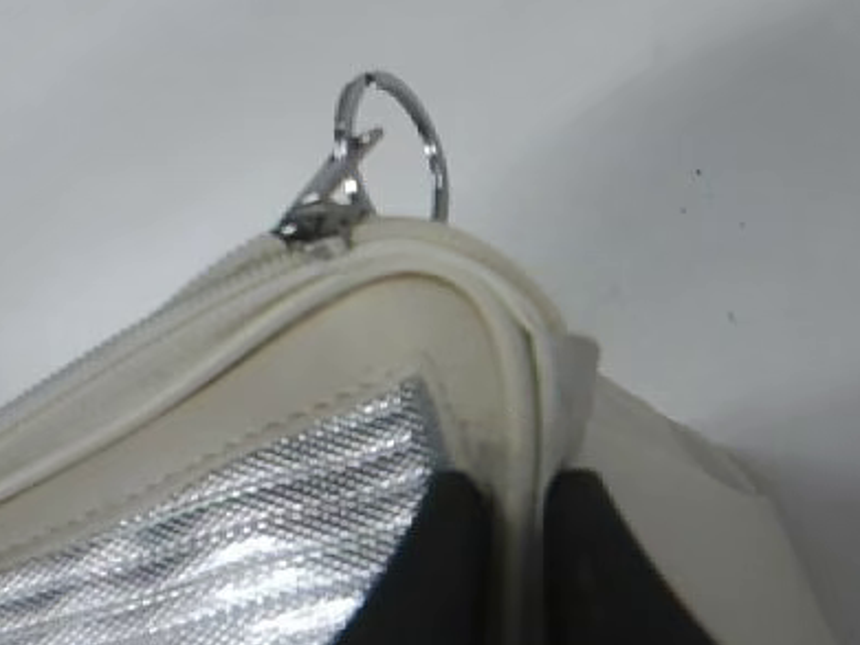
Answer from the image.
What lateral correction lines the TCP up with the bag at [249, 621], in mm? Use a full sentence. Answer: To be in line with the bag, the fingertips should slide 34 millimeters left.
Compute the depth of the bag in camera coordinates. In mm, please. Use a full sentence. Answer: From the lens, the bag is about 135 millimeters away.
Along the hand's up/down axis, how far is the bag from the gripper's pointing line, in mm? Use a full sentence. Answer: The TCP, moving up or down in the tool frame to center on the bag, needs to go 14 millimeters down.
